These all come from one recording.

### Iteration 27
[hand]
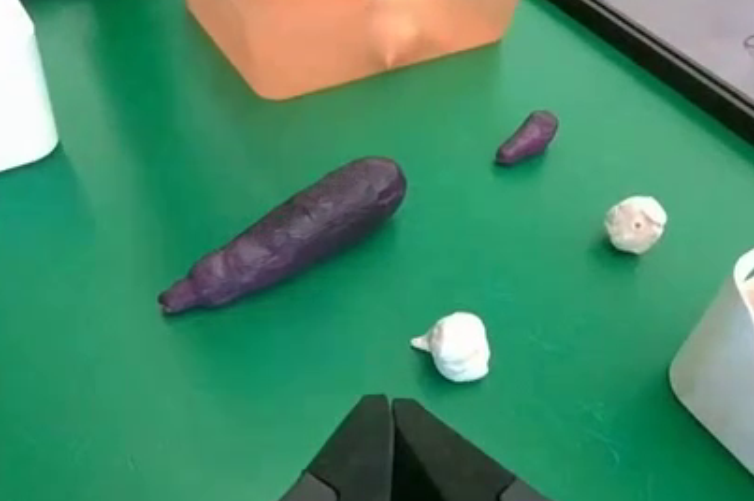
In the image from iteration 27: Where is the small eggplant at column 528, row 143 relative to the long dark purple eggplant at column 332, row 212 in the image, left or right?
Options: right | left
right

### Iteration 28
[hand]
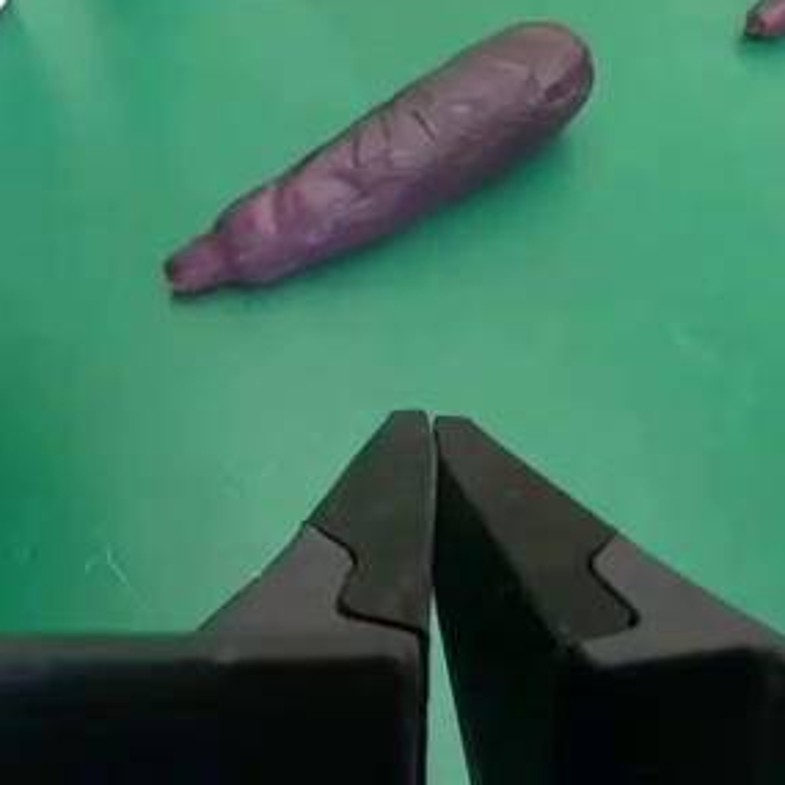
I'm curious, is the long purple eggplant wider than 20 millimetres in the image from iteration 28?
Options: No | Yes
Yes
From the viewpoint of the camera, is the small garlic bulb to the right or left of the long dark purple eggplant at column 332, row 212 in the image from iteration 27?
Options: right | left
right
